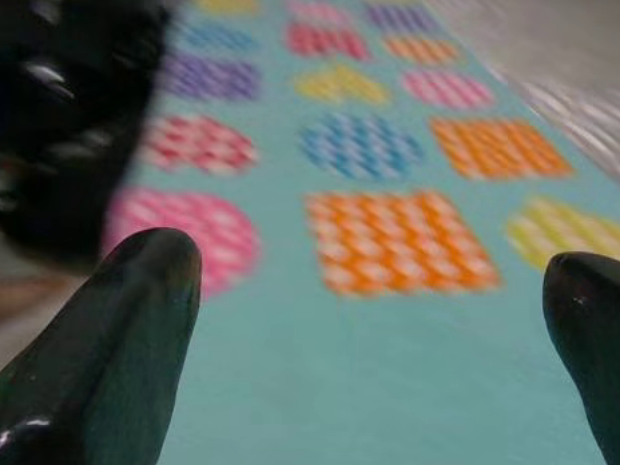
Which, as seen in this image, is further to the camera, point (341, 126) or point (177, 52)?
point (177, 52)

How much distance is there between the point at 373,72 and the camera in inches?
30.85

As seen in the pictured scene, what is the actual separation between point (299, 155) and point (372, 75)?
10.86 inches

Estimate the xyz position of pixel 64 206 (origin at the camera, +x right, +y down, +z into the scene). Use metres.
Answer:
(-0.404, -0.043, 0.920)

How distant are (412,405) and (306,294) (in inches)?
4.48

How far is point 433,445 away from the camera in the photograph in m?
0.297

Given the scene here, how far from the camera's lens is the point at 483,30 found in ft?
3.414

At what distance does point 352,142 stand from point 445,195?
13.4cm

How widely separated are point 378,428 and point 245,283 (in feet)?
0.483

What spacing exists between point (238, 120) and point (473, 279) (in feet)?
1.103

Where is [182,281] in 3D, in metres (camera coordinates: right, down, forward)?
(-0.021, 0.008, 0.092)

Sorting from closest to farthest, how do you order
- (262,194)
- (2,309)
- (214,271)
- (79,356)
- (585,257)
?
(79,356)
(585,257)
(214,271)
(262,194)
(2,309)

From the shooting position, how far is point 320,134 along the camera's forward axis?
61.1 cm

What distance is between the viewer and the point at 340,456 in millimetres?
290

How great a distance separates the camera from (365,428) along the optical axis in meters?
0.305

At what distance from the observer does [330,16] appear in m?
1.002

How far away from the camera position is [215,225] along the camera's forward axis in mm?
457

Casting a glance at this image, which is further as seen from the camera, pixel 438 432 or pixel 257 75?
pixel 257 75

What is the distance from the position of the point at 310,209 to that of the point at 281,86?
29.1cm

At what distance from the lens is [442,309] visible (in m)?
0.389

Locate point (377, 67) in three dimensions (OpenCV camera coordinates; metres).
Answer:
(0.102, -0.247, 0.806)

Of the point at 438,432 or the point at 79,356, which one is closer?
the point at 79,356

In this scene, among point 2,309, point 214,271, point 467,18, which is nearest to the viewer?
point 214,271
